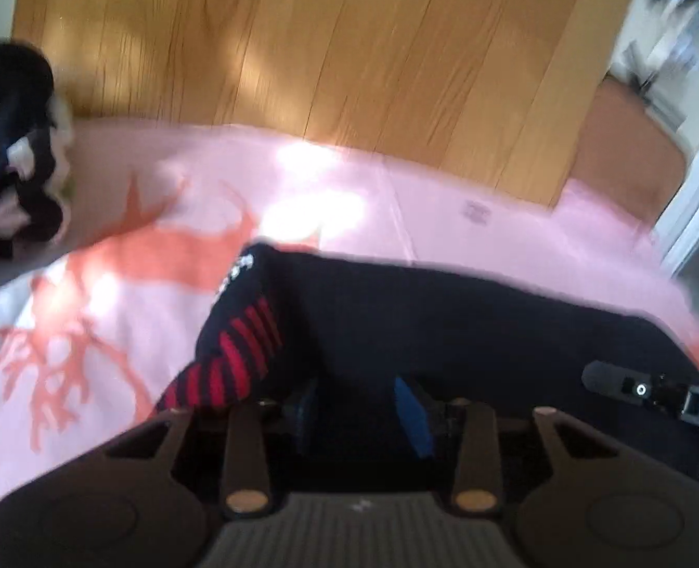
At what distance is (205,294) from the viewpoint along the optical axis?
233 millimetres

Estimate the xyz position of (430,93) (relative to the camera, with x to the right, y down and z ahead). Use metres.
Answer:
(0.096, -0.229, 0.421)

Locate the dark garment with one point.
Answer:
(481, 317)

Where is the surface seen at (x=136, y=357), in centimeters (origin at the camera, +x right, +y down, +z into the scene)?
(-11.6, 4.0, 18.7)

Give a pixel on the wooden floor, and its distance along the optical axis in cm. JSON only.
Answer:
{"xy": [310, 41], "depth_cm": 36.5}

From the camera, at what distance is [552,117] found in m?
0.44

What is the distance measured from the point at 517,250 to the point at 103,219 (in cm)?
43.2

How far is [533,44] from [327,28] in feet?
0.82

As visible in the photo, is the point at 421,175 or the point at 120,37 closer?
the point at 120,37

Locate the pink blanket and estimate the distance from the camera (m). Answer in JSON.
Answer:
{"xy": [331, 208], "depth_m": 0.365}

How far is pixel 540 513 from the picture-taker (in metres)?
0.05

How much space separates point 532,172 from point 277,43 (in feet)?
1.24

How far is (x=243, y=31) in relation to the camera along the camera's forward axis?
1.127 ft

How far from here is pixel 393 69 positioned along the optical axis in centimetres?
40.0

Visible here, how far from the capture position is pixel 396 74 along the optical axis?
0.40 m

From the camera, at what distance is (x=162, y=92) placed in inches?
14.36

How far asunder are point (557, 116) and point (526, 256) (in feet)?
0.68

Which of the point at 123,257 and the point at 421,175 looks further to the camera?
the point at 421,175

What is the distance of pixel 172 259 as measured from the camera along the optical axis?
0.24 m

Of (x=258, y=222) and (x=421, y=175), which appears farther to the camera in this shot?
(x=421, y=175)
